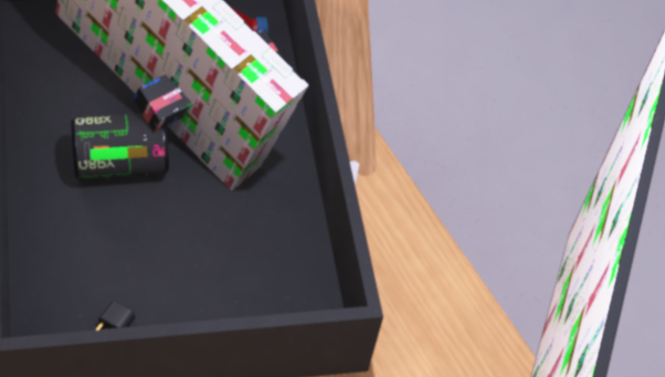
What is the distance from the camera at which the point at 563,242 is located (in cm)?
241.0

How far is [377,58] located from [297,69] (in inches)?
39.87

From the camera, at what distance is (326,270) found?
147.0 centimetres

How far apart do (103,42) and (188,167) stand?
18.1 cm

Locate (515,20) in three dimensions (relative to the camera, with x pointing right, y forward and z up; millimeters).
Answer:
(391, 2740, 360)

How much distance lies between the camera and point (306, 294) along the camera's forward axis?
1448 mm

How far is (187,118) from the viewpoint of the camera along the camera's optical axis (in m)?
1.487

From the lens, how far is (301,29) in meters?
1.591

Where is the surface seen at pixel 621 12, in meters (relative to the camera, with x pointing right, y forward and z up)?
(0.627, 2.788, 0.382)

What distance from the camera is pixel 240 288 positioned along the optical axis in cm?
144.3

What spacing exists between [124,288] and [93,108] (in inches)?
10.39

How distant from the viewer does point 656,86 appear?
105.6 centimetres

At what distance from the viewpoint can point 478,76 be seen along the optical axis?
263.3cm

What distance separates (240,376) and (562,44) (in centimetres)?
155.7

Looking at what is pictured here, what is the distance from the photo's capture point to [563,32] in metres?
2.734

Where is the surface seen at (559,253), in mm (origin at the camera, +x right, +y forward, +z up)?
(425, 2394, -122)
